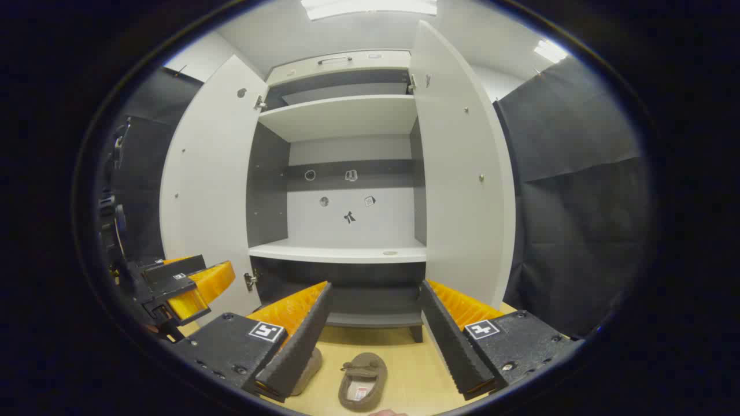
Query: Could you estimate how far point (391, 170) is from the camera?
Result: 65.4cm
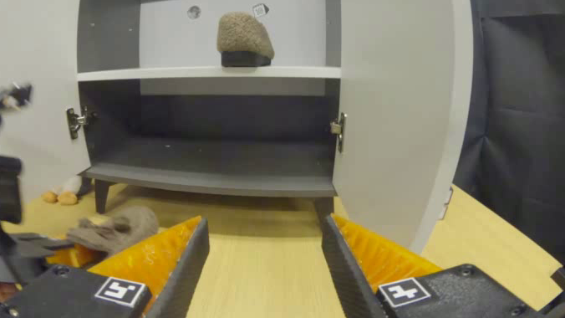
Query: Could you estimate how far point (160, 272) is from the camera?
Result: 9.5cm
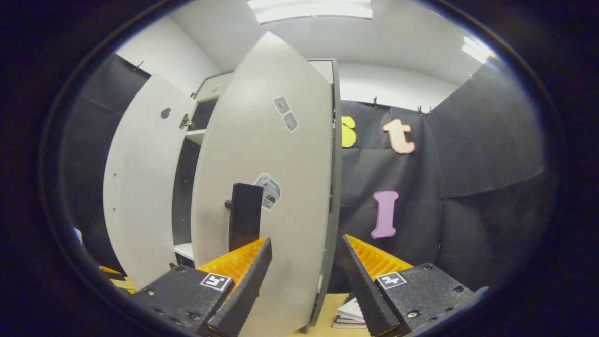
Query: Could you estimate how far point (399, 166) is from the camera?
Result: 78.5cm
